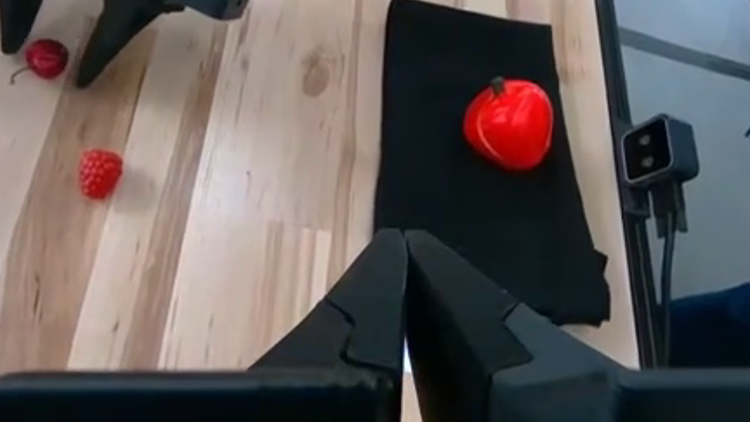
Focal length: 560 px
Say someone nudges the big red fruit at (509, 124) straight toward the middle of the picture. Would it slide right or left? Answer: left
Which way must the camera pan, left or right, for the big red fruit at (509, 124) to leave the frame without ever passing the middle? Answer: left
